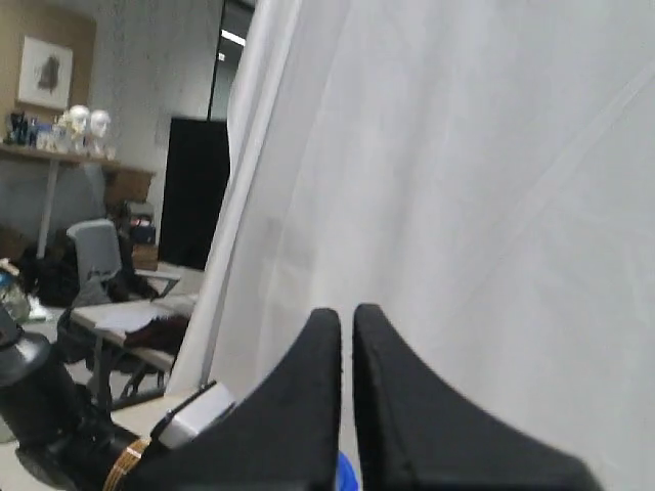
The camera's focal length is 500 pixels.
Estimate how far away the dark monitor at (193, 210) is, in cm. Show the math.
True size ~ 56.6 cm
Edge pixels: (188, 267), (203, 120)
Size in the image = sqrt((203 - 188)**2 + (267 - 120)**2) = 148 px
Distance from the camera = focal length * true size / size in the image = 500 * 56.6 / 148 = 191.2 cm
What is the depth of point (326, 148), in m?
0.792
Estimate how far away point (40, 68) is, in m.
3.660
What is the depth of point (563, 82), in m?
0.587
